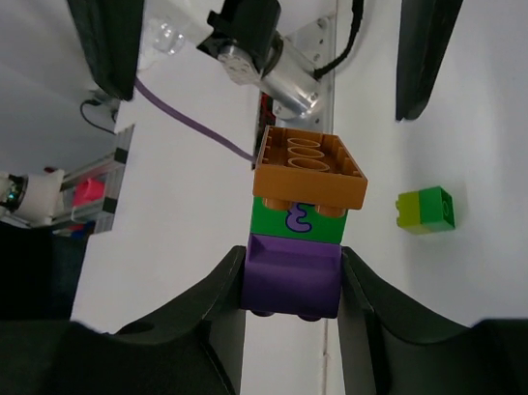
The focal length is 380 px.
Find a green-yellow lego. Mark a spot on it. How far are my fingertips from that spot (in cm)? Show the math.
Where the fingertips would meet: at (291, 257), depth ≈ 14.9 cm
Green-yellow lego: at (425, 210), depth ≈ 32.4 cm
Ahead = object depth − fingertip depth = 32.4 − 14.9 = 17.5 cm
Right of the fingertips ≈ 11.1 cm
Down from the fingertips ≈ -1.4 cm
Distance = √(ahead² + right² + down²) = √(17.5² + 11.1² + (-1.4)²) = 20.8 cm
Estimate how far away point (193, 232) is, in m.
0.566
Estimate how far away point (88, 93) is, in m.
1.214
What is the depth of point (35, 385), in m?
0.032
